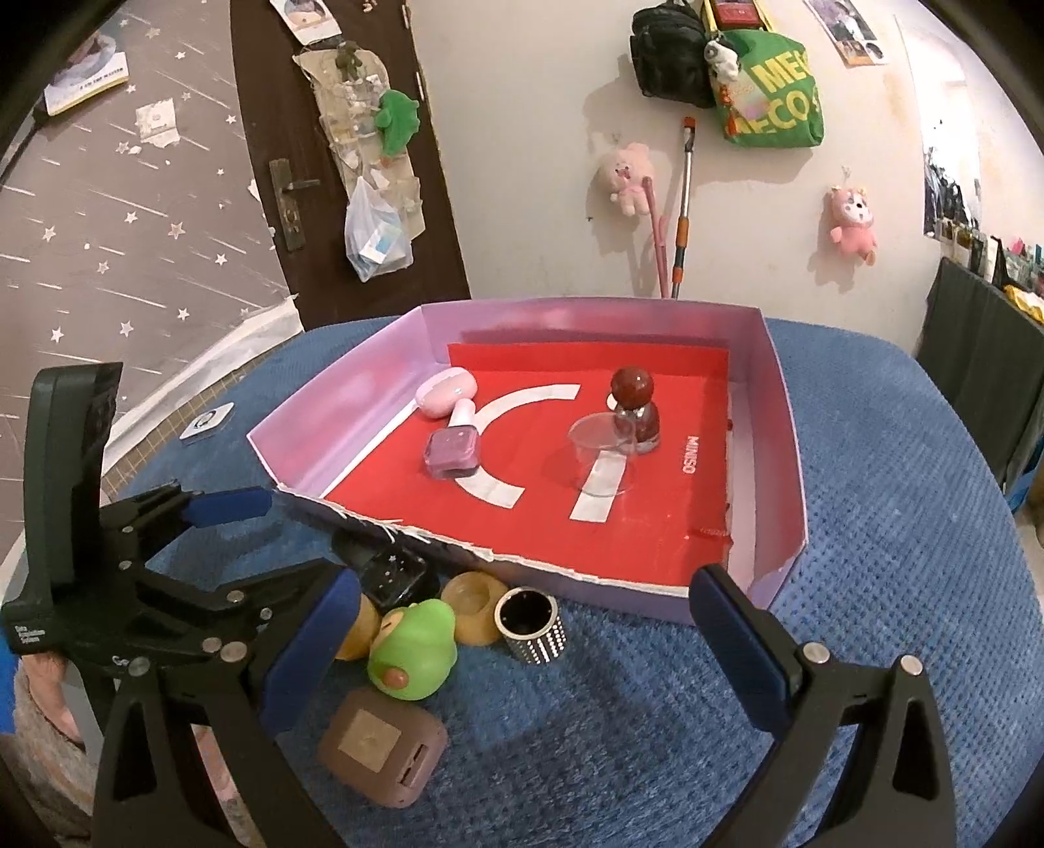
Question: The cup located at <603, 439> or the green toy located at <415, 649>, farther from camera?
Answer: cup

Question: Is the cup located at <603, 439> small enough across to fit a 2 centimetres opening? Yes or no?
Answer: No.

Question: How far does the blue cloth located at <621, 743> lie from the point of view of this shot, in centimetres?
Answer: 12.3

